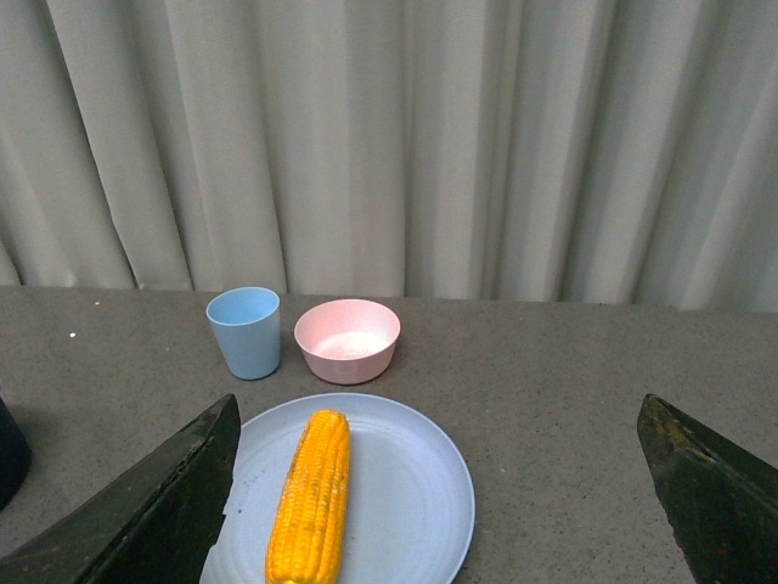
The range from the camera to the blue plate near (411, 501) is 39 cm.
The end effector reaches the corn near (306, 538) with its fingertips after moving 6 cm to the left, 23 cm down and 12 cm forward.
In end-effector coordinates, the vertical delta from the gripper's pointing axis to the blue plate is 27 cm down.
